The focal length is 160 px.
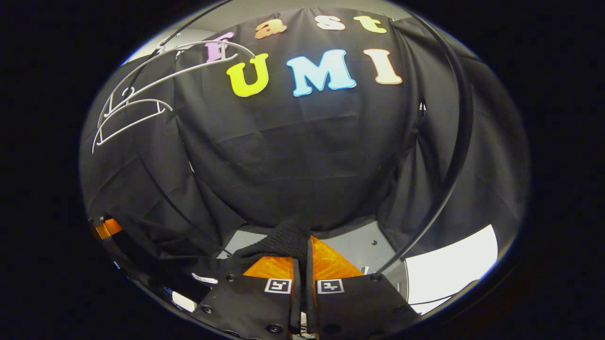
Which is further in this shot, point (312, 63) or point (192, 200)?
point (192, 200)

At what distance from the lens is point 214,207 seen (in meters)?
1.033

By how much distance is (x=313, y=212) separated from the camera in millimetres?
997

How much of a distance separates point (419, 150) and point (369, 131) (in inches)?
13.14

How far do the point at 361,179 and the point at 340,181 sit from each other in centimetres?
12.6

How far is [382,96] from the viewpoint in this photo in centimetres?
59.9

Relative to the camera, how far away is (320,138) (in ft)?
2.555

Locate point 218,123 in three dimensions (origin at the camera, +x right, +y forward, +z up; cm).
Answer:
(-54.7, 80.7, 36.0)

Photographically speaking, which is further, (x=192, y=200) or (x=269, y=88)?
(x=192, y=200)

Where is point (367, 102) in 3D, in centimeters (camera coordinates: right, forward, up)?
(32.3, 63.8, 41.0)

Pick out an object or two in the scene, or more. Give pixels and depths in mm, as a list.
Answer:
- grey base plate (351, 242): 927 mm

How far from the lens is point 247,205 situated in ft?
3.423

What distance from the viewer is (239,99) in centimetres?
73.9

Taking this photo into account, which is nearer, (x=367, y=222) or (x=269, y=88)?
(x=269, y=88)

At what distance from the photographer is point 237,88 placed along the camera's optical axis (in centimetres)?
71.7

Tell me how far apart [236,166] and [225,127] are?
293 millimetres

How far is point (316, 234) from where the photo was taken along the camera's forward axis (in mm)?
1045

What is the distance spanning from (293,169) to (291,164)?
0.109 feet
